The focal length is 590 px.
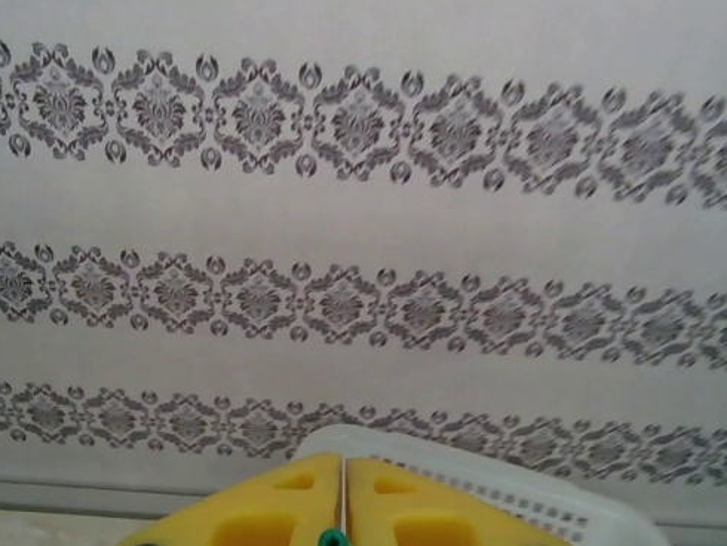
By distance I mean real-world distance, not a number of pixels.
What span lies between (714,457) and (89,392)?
533 millimetres

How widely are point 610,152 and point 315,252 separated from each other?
199 millimetres

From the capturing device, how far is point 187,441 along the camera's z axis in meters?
0.497

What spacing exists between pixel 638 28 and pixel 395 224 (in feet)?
0.586

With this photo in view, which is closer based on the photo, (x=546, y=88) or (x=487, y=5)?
(x=487, y=5)

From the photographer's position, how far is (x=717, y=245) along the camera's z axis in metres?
0.401

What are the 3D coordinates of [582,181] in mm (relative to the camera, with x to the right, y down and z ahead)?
(139, -58, 375)

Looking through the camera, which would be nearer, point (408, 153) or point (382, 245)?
point (408, 153)

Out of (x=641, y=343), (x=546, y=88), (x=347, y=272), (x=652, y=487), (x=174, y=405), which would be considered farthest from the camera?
(x=652, y=487)

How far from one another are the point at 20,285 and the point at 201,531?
1.361ft

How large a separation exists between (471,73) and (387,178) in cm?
8.0

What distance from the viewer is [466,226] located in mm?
391

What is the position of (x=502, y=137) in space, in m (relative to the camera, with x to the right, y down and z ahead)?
(0.084, -0.083, 0.359)

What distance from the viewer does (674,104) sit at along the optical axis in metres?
0.350

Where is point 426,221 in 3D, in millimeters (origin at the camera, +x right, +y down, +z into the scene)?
(41, -34, 389)

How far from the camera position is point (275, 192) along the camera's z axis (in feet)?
1.234

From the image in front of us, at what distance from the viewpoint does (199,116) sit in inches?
13.76

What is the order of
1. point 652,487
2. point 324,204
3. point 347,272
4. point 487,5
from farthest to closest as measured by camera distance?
point 652,487
point 347,272
point 324,204
point 487,5

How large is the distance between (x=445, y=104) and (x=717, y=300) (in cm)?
24.9

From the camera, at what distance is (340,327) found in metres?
0.434

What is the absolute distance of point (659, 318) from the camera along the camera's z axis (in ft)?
1.419

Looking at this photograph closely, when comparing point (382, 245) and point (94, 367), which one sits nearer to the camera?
point (382, 245)

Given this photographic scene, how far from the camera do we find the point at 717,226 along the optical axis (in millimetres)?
393
